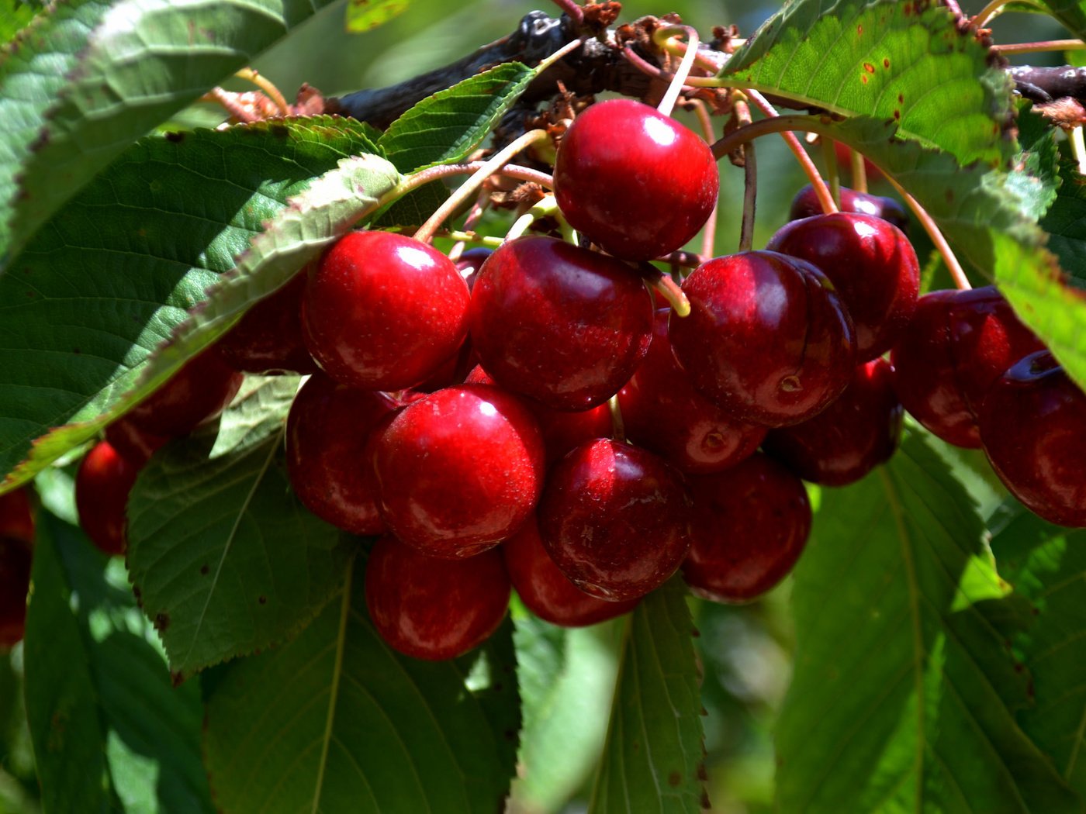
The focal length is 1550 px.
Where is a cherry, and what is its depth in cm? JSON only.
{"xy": [765, 336], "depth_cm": 20.2}
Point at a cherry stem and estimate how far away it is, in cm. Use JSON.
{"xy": [475, 182], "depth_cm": 21.7}
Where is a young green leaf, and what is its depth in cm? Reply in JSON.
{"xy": [230, 537], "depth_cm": 23.7}
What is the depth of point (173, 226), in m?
0.212
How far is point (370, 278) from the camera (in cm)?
20.0
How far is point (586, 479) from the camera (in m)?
0.205
